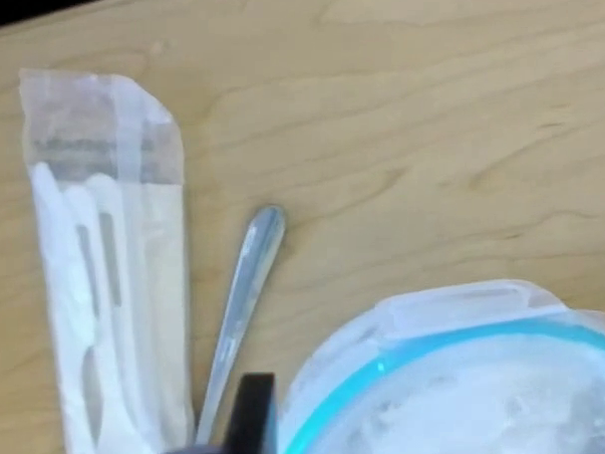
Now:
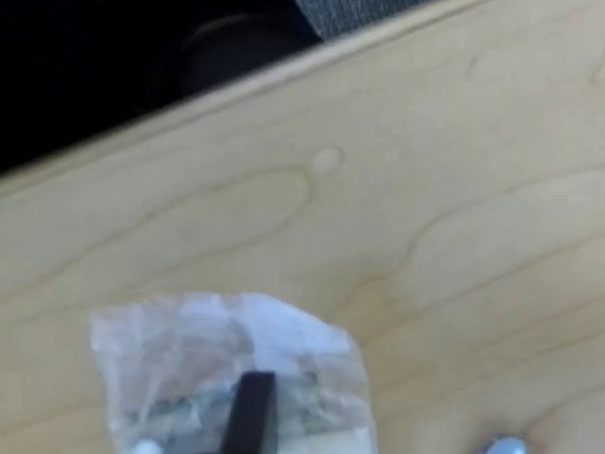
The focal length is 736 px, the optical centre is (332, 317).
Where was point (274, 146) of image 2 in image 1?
[127, 36]
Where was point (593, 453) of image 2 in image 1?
[324, 258]
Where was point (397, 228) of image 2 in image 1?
[200, 96]
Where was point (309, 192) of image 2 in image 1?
[147, 66]
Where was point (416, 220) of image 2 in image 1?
[212, 92]
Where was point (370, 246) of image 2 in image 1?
[184, 104]
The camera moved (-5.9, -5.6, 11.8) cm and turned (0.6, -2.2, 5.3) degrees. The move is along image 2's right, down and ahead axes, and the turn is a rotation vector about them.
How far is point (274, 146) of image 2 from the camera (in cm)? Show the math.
In image 1: (127, 36)
Lens distortion: small
With the camera's turn undone = (127, 36) rotated by (-0.6, 2.2, -5.3) degrees = (134, 66)
Parallax in x = 134 − 274 = -140 px
Pixels from centre = 134 − 332 = -198 px
Depth = (focal length × move right − pixels from centre × move ahead) ÷ parallax = (736 × (-5.9) − (-198) × 11.8) ÷ (-140) = (-4342.4 − (-2336.4)) ÷ (-140) = -2006 ÷ (-140) = 14.3 cm
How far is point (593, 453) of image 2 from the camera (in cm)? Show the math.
In image 1: (324, 258)
Lens distortion: small
With the camera's turn undone = (324, 258) rotated by (-0.6, 2.2, -5.3) degrees = (347, 265)
Parallax in x = 347 − 593 = -246 px
Pixels from centre = 347 − 332 = 15 px
Depth = (focal length × move right − pixels from centre × move ahead) ÷ parallax = (736 × (-5.9) − 15 × 11.8) ÷ (-246) = (-4342.4 − 177) ÷ (-246) = -4519.4 ÷ (-246) = 18.4 cm
